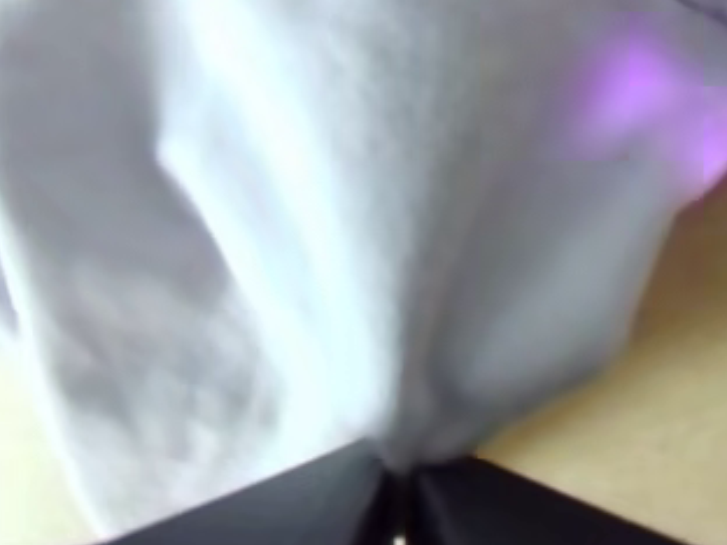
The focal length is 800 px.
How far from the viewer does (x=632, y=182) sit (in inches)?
3.76

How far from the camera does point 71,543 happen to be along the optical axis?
205 mm

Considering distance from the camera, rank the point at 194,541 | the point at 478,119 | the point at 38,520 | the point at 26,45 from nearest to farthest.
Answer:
the point at 194,541 → the point at 478,119 → the point at 26,45 → the point at 38,520

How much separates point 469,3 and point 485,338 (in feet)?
0.13

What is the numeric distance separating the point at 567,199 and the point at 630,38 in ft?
0.07

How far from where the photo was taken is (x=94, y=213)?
12.9 centimetres

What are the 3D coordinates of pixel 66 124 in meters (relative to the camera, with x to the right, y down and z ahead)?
(-0.050, -0.024, 0.125)

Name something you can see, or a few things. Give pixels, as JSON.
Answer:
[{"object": "t-shirt", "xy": [292, 131]}]

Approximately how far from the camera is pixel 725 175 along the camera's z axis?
11.1 centimetres

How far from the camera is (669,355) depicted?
0.12 m

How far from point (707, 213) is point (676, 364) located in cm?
2.7

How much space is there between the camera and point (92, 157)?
12.7 centimetres

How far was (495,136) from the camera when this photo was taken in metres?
0.09

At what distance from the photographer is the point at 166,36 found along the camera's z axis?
0.392ft

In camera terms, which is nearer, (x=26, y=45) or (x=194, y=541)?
(x=194, y=541)

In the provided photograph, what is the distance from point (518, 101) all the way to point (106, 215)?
0.07 m

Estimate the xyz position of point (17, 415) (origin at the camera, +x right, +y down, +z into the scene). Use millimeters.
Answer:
(-89, 37, 191)

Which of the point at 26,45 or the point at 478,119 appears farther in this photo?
the point at 26,45
